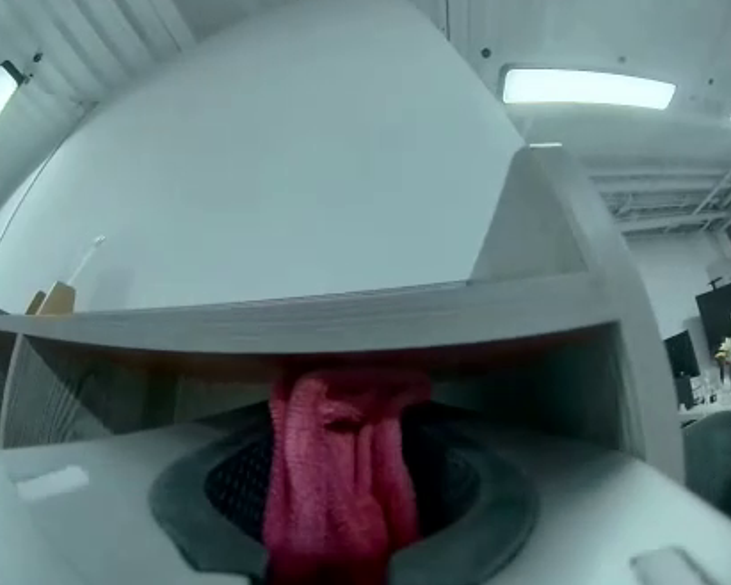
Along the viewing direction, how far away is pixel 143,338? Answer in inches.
Roughly 2.9 in from the viewpoint.
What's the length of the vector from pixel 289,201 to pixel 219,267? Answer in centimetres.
9.9 cm
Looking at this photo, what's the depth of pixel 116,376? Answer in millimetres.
The camera is 144 mm from pixel 116,376.
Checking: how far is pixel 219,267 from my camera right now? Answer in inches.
It's 9.7 in away.
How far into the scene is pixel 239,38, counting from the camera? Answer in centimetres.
Pixel 239,38 sits about 66.4 cm away.
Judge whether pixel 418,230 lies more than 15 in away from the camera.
No.
